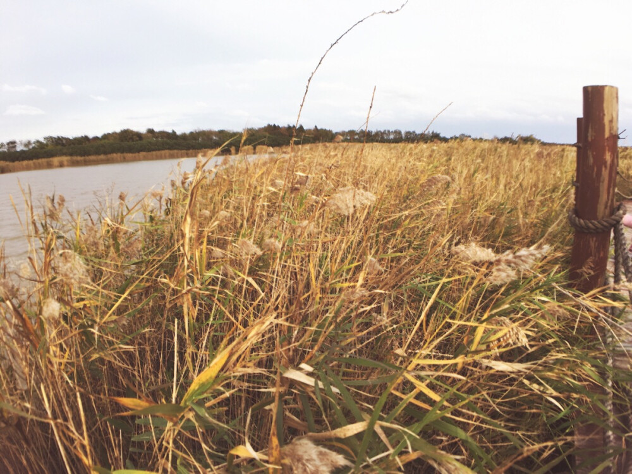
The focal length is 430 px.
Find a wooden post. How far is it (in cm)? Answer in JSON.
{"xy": [595, 184], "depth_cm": 149.6}
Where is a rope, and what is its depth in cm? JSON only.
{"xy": [598, 223], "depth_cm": 148.8}
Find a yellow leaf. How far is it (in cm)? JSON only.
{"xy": [206, 376], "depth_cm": 82.2}
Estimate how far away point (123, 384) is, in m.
1.187
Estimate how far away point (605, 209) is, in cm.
150.6
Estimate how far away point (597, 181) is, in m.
1.493
